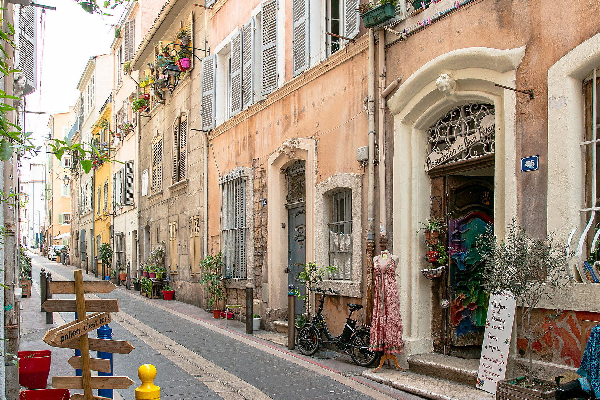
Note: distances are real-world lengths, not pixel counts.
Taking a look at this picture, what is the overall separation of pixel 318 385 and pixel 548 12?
4869 millimetres

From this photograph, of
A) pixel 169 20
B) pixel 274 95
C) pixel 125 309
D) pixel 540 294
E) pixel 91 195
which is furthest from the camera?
pixel 91 195

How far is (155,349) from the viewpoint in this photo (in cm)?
864

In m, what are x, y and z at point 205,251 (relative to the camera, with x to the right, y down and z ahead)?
(-2.60, 1.40, 14.43)

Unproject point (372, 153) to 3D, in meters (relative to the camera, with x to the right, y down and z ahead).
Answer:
(1.05, -0.67, 7.62)

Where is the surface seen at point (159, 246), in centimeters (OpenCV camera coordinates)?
(-497, 165, 1861)

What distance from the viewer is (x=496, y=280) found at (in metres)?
4.84

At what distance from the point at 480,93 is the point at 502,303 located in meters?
2.42

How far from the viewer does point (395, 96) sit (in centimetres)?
730

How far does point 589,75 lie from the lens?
5051mm

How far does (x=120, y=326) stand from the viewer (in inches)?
431

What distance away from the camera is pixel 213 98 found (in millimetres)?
13750

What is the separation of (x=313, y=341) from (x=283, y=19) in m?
6.19

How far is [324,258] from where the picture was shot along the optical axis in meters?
8.89

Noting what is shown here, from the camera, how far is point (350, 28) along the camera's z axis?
8.23 m

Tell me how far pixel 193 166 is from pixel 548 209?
39.2 ft

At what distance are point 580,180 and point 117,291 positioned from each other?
17601 mm

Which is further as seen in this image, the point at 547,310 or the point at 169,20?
the point at 169,20

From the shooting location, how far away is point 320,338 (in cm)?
809

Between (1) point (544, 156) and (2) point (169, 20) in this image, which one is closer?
(1) point (544, 156)

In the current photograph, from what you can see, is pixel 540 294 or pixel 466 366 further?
pixel 466 366

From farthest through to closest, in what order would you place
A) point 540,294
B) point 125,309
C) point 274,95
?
1. point 125,309
2. point 274,95
3. point 540,294

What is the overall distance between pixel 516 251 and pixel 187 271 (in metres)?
12.3
